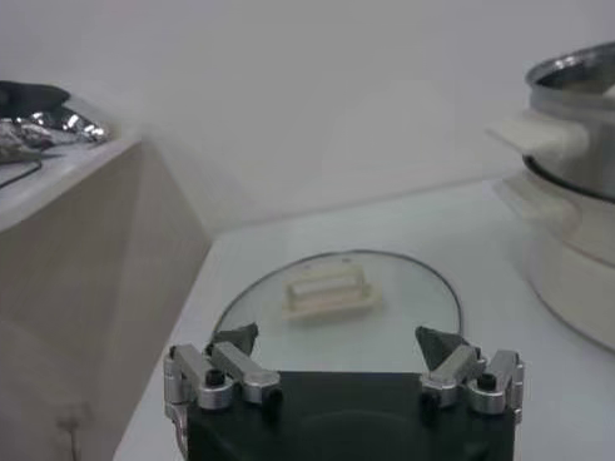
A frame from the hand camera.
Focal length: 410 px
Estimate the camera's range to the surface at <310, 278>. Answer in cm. Somewhere near 44.5 centimeters.
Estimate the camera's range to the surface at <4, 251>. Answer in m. I'd estimate 0.806 meters.
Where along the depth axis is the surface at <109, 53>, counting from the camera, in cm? Close to 63.9 centimeters.
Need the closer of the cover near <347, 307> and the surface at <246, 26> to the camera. Looks like the cover near <347, 307>.
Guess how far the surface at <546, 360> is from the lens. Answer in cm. It's roughly 35.6 centimeters from the lens.
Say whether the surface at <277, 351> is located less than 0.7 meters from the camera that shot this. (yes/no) yes
